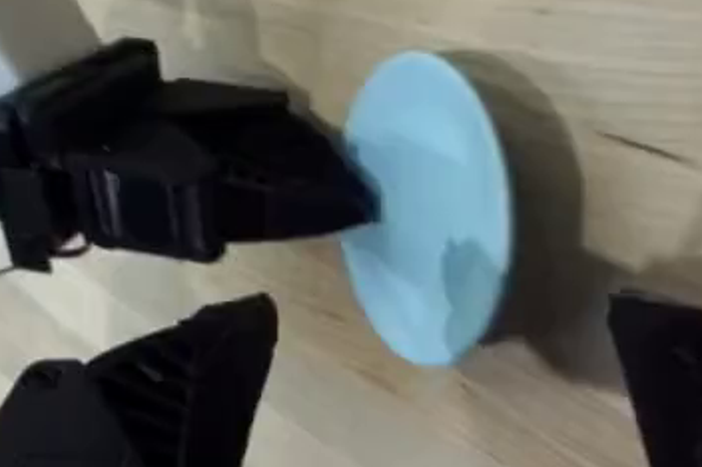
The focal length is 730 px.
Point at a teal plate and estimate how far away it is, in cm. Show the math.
Location: (431, 256)
Endpoints: (423, 364), (434, 55)
Size in pixels = √((434 − 423)² + (364 − 55)²) = 309 px
Actual size ≈ 11.3 cm
Distance = focal length × actual size / size in pixels = 730 × 11.3 / 309 = 26.7 cm
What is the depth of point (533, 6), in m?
0.252
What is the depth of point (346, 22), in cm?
30.4
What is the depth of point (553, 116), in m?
0.254
